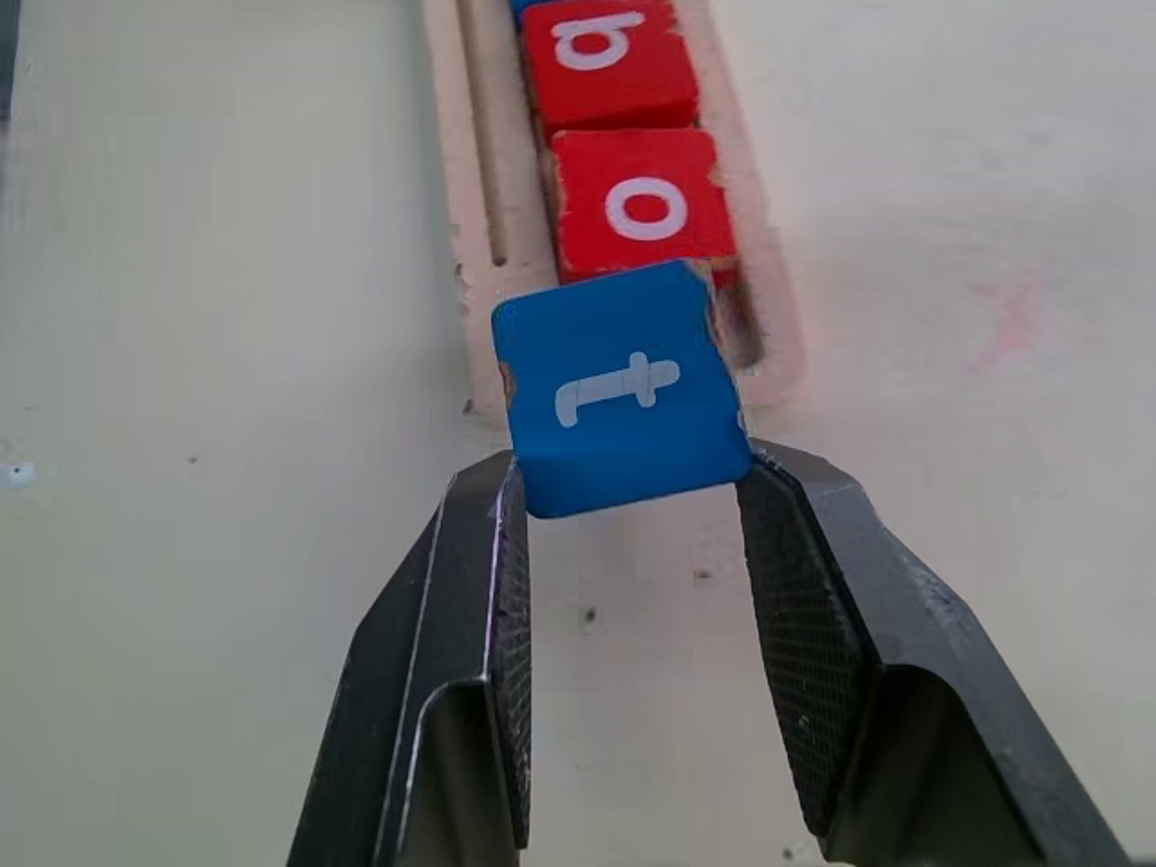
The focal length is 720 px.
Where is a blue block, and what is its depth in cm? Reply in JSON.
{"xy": [624, 407], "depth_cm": 9.5}
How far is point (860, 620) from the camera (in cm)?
6.1
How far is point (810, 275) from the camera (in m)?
0.135
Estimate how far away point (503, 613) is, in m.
0.066
